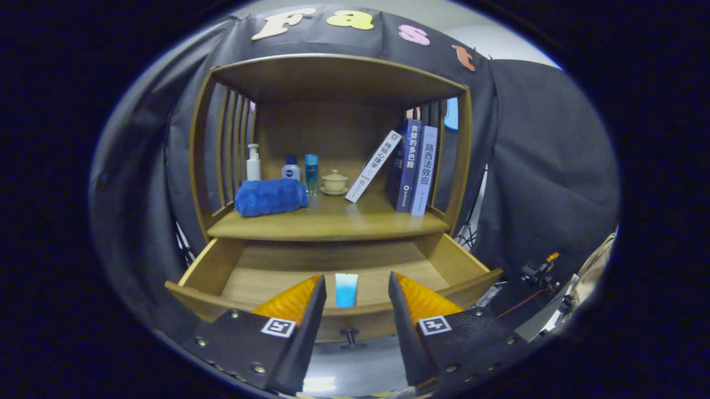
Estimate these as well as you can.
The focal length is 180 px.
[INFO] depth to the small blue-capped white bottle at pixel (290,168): 53.4 cm
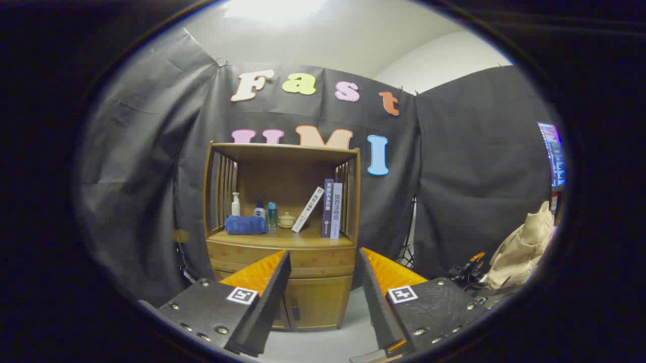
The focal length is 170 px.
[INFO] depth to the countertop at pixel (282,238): 63.8 cm
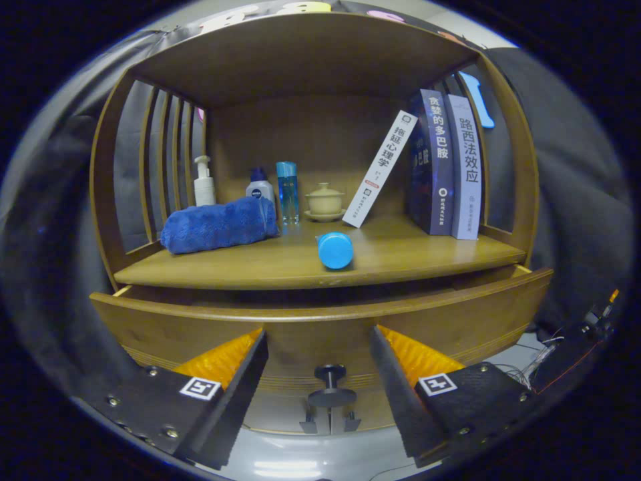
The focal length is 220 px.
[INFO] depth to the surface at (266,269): 20.7 cm
